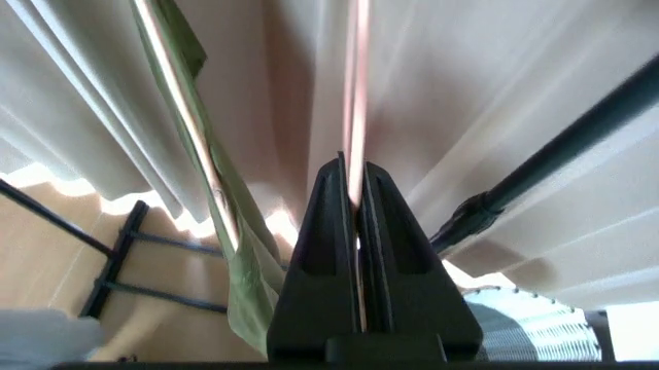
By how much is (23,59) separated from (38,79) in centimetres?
4.9

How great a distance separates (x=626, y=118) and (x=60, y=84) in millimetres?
810

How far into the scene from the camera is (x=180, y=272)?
3.328 ft

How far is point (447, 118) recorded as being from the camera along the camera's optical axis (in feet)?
1.863

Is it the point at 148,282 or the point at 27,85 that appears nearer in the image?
the point at 27,85

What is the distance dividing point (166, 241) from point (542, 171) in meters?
1.067

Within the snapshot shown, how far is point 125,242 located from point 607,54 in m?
1.200

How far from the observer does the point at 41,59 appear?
0.562 meters

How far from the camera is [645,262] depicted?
2.306 ft

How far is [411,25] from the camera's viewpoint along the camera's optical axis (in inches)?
17.16

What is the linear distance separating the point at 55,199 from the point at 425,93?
1.120 m

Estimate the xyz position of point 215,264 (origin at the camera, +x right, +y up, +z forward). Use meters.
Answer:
(-0.344, -0.244, 1.023)

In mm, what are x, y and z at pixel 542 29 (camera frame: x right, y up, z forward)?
(259, 189, 399)

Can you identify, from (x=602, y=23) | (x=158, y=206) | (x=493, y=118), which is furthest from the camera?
(x=158, y=206)

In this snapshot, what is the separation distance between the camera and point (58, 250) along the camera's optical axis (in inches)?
37.86

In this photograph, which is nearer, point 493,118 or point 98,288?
point 493,118

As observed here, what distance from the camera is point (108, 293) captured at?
968 millimetres

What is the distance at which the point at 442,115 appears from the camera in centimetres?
56.4

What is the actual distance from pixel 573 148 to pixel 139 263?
1116 mm

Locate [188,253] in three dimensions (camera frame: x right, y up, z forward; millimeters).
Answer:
(-434, -212, 1039)

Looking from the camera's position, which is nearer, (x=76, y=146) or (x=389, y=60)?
(x=389, y=60)

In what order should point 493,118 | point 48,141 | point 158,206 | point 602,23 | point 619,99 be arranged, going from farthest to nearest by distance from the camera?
point 158,206
point 48,141
point 493,118
point 602,23
point 619,99

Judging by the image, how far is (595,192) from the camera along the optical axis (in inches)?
22.37
